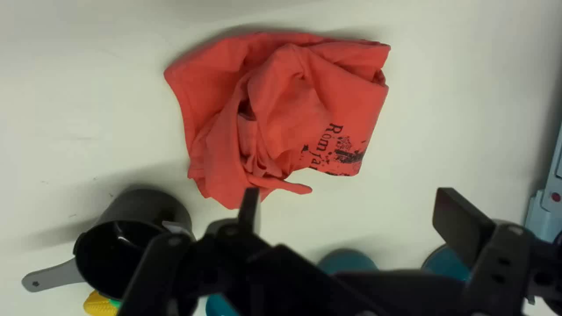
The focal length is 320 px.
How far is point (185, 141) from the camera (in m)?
0.39
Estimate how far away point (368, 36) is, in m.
0.37
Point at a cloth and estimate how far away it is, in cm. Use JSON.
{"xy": [279, 92], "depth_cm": 32.6}
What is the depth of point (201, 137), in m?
0.38
